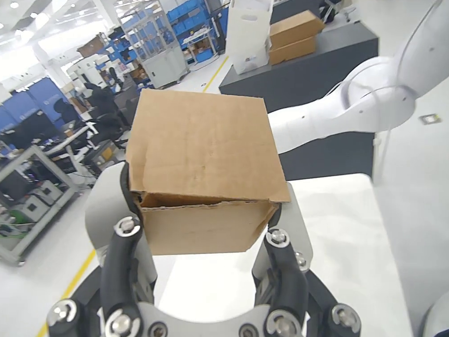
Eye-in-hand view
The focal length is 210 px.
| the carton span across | 0.08 m |
